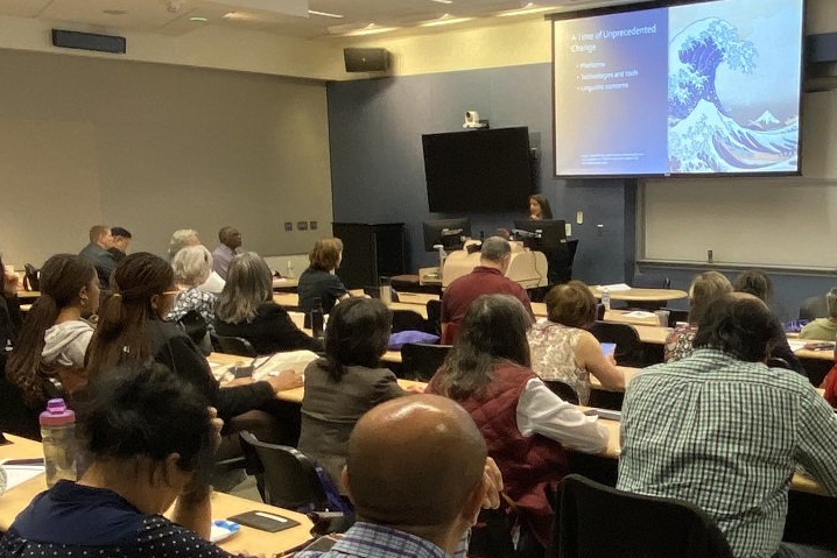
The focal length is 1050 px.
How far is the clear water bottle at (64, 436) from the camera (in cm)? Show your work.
Opposite edges: (57, 398), (67, 479)
Physical size ~ 20.1 cm
Size in the image = sqrt((67 - 57)**2 + (479 - 398)**2) = 82 px
Distance from the camera = focal length * physical size / size in the image = 1050 * 20.1 / 82 = 257.4 cm
